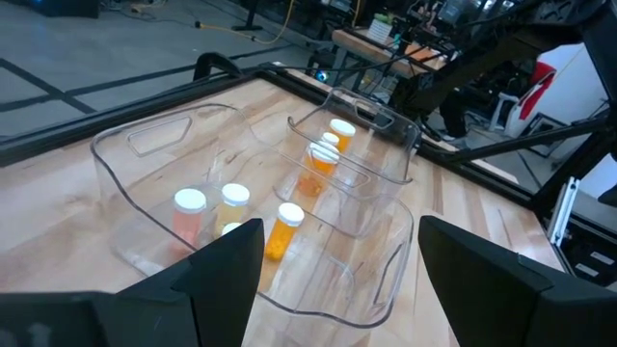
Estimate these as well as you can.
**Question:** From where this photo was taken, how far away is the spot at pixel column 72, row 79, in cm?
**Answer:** 194.9 centimetres

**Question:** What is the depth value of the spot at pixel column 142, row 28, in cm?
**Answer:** 303.4 centimetres

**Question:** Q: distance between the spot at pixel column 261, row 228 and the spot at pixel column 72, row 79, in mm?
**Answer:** 2457 millimetres

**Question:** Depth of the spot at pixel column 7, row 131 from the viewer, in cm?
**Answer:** 143.5 centimetres

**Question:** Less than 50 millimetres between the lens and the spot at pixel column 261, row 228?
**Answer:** No

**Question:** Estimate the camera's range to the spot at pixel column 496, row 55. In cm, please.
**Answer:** 50.9 centimetres

